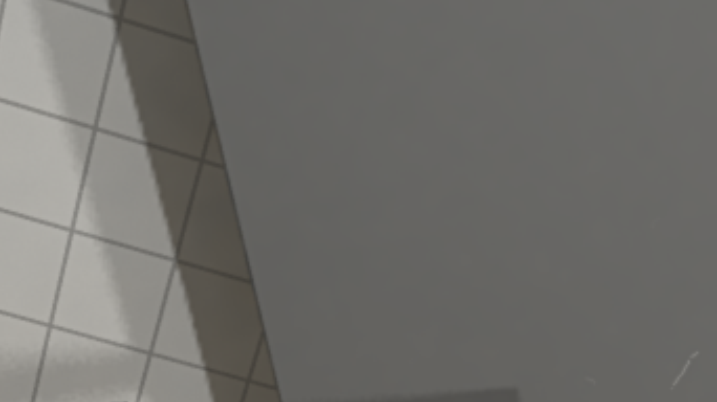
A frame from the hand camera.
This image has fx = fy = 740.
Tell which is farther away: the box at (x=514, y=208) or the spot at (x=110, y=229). spot at (x=110, y=229)
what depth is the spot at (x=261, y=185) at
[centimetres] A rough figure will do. 15
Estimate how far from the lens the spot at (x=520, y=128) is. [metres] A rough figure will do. 0.15
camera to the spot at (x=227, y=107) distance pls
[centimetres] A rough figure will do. 15
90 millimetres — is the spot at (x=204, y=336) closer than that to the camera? no
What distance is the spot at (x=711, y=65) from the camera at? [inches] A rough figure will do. 6
